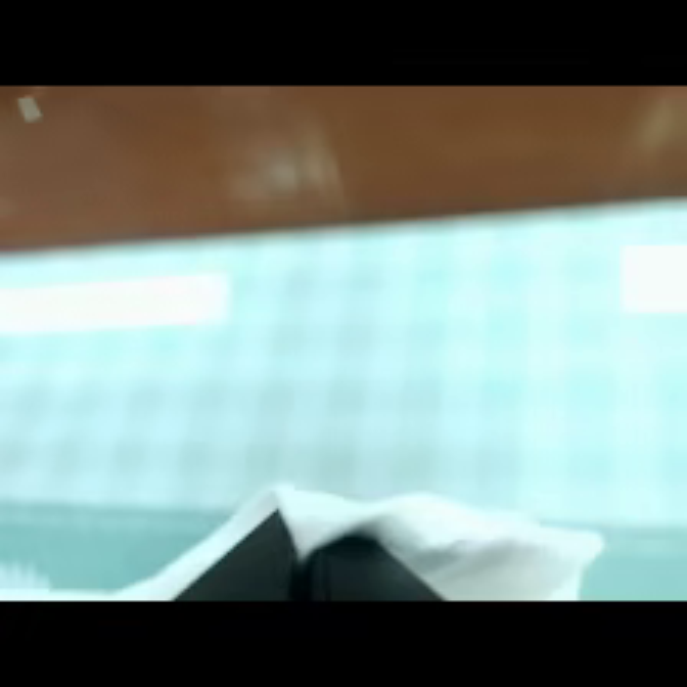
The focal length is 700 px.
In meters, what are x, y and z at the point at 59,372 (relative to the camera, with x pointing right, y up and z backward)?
(-0.286, 0.011, -0.844)

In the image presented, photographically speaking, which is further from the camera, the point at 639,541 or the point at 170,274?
the point at 170,274

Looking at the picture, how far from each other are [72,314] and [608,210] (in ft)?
2.101

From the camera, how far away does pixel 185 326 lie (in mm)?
832

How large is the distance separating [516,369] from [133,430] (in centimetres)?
41.2

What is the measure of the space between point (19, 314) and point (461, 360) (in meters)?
0.566

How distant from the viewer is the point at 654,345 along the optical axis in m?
0.676

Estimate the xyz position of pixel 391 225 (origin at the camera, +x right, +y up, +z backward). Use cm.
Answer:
(11.0, 18.5, -83.2)

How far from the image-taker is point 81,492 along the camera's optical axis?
29.65 inches

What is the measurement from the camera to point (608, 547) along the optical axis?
59.8cm

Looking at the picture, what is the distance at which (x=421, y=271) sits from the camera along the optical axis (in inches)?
31.21

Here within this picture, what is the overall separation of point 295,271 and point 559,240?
0.296 metres

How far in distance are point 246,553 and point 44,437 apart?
2.310ft

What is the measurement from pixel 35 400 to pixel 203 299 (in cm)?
23.2

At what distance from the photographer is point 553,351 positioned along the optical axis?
0.700 m

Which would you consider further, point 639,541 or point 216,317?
point 216,317

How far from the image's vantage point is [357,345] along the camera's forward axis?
76.6 cm

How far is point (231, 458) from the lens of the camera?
2.396 feet

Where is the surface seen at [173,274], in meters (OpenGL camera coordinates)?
(-0.155, 0.133, -0.874)

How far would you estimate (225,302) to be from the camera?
2.747ft
